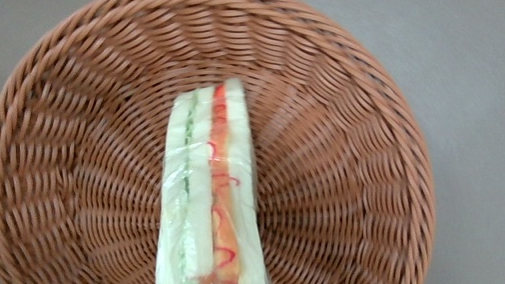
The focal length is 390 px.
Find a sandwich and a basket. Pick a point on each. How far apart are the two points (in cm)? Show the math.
Sandwich: at (210, 200), depth ≈ 20.1 cm
Basket: at (348, 140), depth ≈ 26.9 cm
Difference across the image ≈ 9.4 cm
Depth difference = 26.9 - 20.1 = 6.8 cm
Total distance = sqrt(difference across the image^2 + depth difference^2) = sqrt(9.4^2 + 6.8^2) = 11.6 cm
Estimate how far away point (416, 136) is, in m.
0.224
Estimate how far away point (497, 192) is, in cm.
27.9
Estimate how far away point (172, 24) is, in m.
0.235
